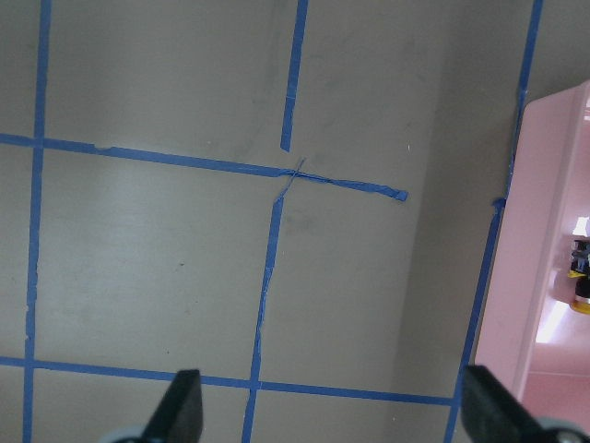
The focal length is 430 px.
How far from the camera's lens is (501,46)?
1.414 feet

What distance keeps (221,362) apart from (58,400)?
183 millimetres

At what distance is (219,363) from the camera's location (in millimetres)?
470

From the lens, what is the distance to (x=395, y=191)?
1.474 feet

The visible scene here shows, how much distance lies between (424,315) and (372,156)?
18.5cm

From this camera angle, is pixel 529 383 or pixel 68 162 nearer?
pixel 68 162

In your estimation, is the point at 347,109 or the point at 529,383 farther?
the point at 529,383

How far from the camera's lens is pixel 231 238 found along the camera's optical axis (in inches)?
17.63

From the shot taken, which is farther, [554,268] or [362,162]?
[554,268]

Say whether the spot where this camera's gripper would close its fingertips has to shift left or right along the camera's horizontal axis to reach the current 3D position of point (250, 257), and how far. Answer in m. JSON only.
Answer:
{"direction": "left", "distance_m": 0.061}

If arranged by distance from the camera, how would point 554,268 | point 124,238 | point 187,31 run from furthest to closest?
point 554,268
point 124,238
point 187,31

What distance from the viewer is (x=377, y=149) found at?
1.448ft

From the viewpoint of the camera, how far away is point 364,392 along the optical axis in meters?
0.485

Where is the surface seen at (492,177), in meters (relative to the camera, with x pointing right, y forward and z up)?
(0.209, 0.453, 0.048)

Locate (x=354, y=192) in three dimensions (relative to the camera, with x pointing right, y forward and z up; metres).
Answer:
(0.061, 0.447, 0.032)

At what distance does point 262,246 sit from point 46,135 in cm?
24.0

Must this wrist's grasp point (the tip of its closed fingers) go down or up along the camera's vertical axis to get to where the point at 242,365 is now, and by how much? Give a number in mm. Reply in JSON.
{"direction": "down", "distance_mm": 99}

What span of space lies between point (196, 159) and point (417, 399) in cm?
36.3

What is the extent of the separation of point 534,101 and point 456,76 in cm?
8.1

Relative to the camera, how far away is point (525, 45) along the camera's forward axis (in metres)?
0.432

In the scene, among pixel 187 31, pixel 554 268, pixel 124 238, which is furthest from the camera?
pixel 554 268

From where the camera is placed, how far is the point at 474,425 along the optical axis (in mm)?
135

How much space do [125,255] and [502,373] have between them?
397mm

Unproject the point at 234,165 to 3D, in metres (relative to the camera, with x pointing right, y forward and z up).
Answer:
(-0.062, 0.436, 0.059)

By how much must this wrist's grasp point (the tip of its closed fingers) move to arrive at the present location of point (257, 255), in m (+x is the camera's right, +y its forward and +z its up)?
(-0.053, 0.292, 0.024)

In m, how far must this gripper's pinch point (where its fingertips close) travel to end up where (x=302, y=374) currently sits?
0.336

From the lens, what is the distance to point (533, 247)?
1.291ft
